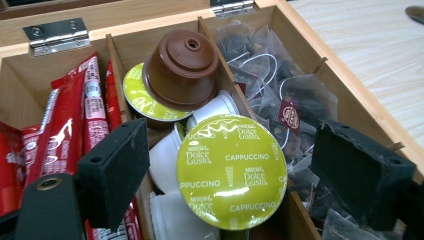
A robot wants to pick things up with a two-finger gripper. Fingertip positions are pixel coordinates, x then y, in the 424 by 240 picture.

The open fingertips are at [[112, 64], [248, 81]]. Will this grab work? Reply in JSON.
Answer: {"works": true}

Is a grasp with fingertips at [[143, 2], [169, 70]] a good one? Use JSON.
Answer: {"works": false, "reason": "finger_hits_object"}

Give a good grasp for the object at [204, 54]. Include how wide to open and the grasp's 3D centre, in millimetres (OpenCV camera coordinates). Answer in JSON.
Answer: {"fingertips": [[165, 30], [201, 113]], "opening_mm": 73, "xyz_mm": [-20, -34, 140]}

